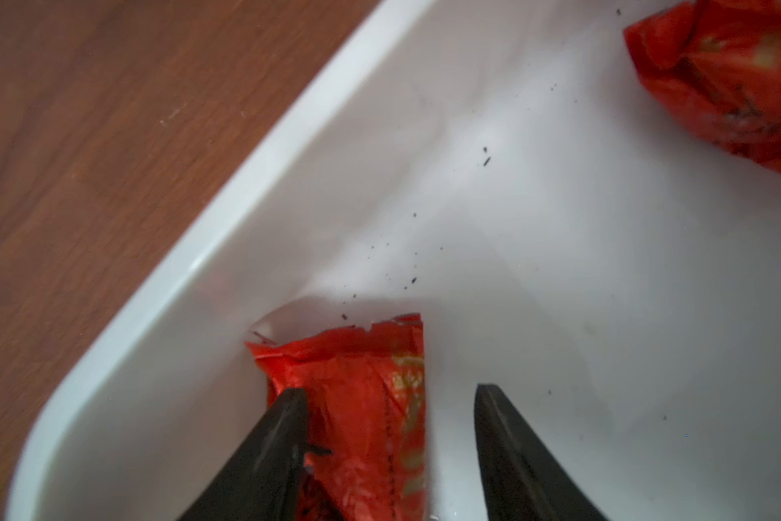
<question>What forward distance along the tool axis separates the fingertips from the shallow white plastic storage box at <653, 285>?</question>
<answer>20 mm</answer>
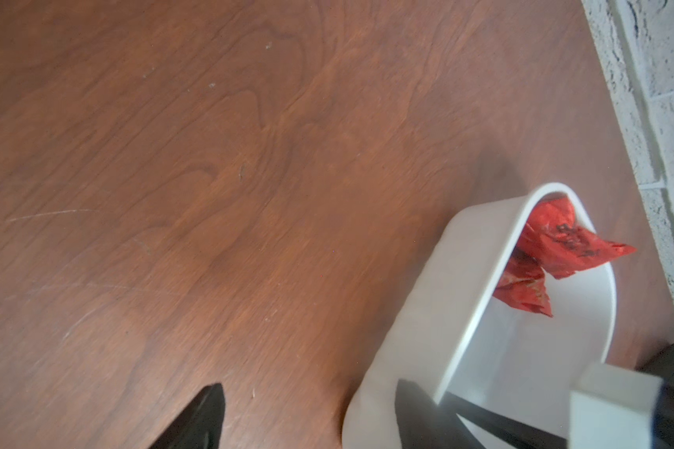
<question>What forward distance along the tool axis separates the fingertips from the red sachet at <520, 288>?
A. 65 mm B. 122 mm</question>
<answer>B</answer>
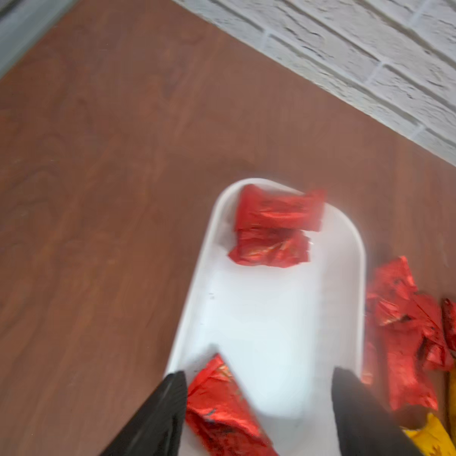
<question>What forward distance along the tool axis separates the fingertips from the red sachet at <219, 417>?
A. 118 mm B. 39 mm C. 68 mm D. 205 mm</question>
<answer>C</answer>
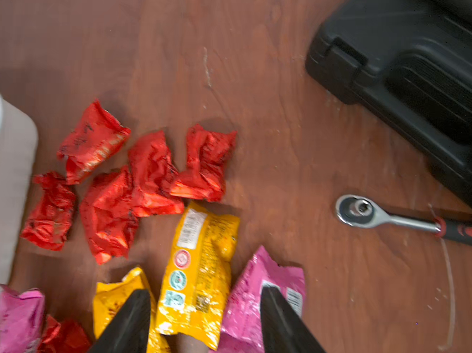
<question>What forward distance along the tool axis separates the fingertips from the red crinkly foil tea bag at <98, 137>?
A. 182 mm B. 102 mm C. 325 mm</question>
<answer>A</answer>
